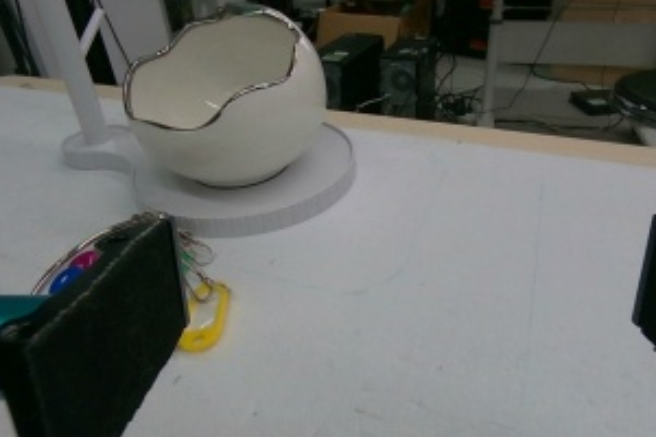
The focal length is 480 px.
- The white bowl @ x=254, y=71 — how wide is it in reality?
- 12.4 cm.
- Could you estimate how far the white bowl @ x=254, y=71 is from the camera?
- 35.6 cm.
